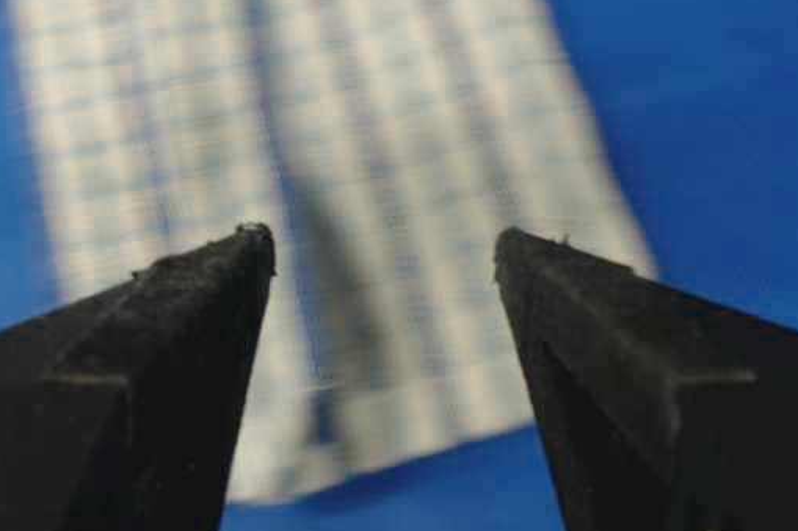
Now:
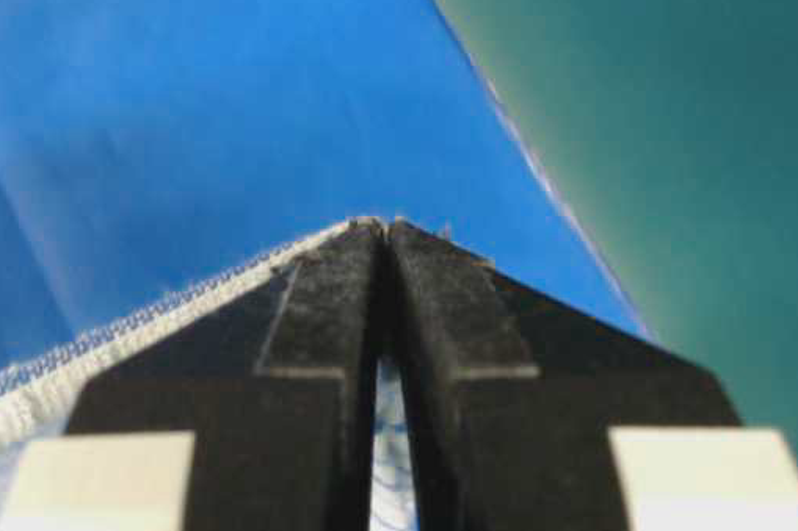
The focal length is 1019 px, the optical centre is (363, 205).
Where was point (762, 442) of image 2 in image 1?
out of view
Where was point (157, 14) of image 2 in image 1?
out of view
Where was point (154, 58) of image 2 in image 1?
out of view
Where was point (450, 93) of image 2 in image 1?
out of view
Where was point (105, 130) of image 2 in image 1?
out of view
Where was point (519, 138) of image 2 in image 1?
out of view
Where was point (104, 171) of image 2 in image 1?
out of view
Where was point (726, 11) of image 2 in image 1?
out of view
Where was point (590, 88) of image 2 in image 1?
out of view
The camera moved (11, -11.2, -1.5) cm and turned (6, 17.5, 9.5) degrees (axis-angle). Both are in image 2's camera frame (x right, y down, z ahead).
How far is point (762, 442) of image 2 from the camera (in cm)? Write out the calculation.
In image 1: out of view, so can't triangulate
Depth by eye: about 7.7 cm
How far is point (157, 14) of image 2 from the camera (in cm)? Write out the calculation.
In image 1: out of view, so can't triangulate
Depth by eye: about 37.1 cm
